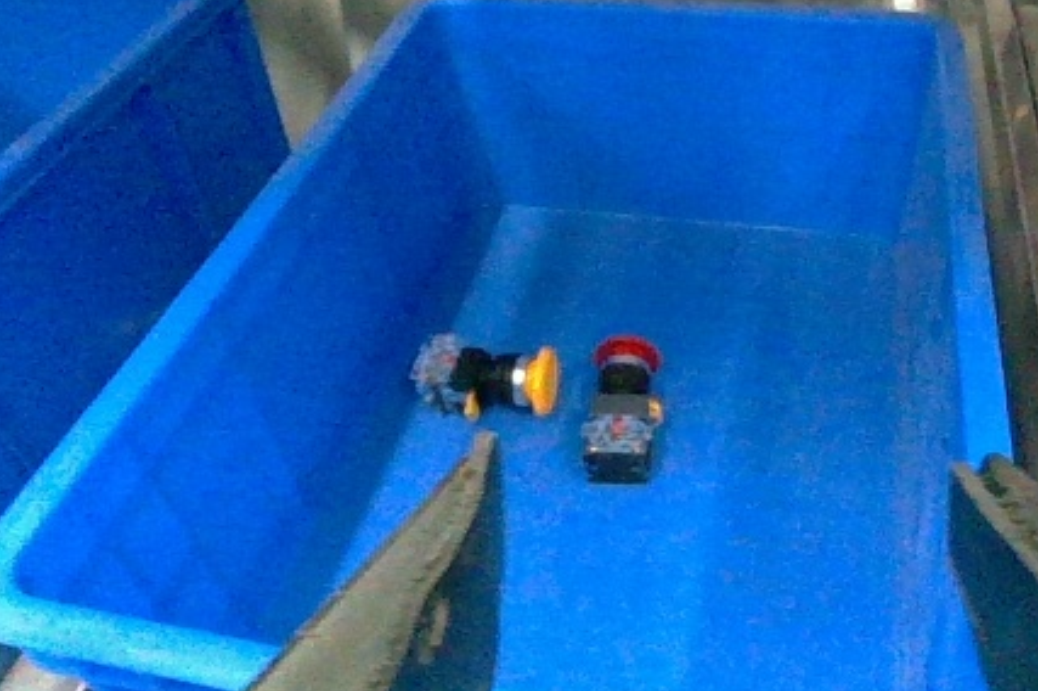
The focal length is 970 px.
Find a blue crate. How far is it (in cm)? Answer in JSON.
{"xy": [796, 268], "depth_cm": 67.8}
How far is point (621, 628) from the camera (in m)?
0.464
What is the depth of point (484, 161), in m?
0.716
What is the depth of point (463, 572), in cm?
8.3
